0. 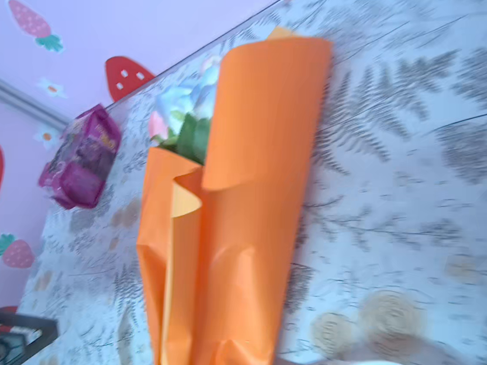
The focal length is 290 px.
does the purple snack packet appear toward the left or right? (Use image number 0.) left
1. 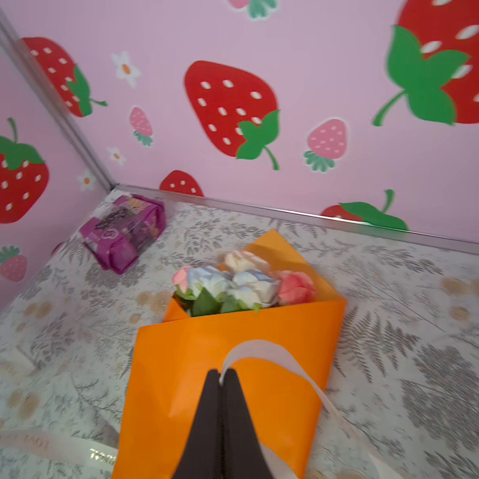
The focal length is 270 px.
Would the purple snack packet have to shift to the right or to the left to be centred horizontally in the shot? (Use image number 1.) right
